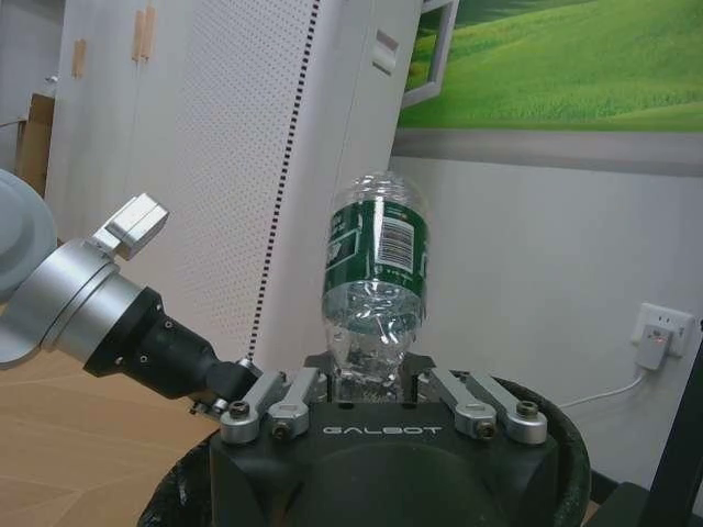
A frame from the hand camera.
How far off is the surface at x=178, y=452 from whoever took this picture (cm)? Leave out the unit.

79.1

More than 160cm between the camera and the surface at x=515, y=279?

no

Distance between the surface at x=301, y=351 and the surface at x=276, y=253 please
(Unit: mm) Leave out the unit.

238

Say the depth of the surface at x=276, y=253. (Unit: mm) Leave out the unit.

851

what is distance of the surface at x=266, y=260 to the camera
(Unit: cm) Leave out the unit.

85.6

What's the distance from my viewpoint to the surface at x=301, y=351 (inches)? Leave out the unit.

37.2

